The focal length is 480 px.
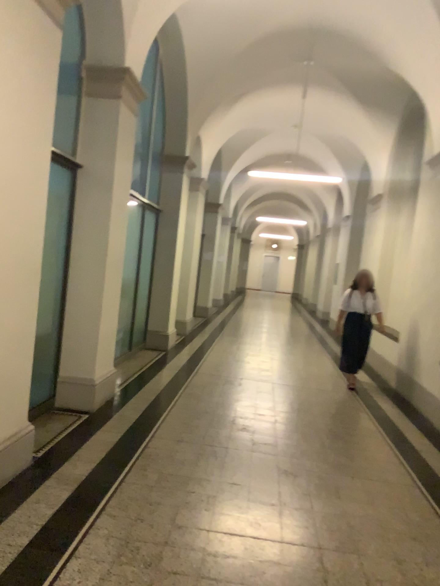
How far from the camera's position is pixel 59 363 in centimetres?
442

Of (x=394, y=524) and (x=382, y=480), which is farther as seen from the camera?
(x=382, y=480)

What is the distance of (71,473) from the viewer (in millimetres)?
3088

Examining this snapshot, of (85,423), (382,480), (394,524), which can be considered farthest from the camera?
(85,423)

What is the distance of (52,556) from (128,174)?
136 inches

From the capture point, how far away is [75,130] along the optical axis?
430 centimetres

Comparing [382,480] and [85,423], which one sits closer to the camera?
[382,480]

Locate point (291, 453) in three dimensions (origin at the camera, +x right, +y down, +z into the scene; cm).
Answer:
(56, 131, 380)

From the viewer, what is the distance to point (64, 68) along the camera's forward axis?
4.19 meters

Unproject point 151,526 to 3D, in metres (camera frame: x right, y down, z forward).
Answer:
(-0.36, 1.28, 2.58)

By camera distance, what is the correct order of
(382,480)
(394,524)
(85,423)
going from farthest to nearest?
(85,423)
(382,480)
(394,524)

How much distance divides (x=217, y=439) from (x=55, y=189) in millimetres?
2572

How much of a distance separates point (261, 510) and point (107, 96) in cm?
360

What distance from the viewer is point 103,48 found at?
4.25m

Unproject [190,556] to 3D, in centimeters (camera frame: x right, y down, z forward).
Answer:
(-14, 132, 237)

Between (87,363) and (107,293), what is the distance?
672 mm

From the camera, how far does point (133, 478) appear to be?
10.2ft

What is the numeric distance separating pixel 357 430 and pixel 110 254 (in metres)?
2.80

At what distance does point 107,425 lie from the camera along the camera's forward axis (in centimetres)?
396

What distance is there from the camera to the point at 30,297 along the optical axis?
2.97 metres

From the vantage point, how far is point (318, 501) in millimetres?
3053

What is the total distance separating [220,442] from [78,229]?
2.23 metres
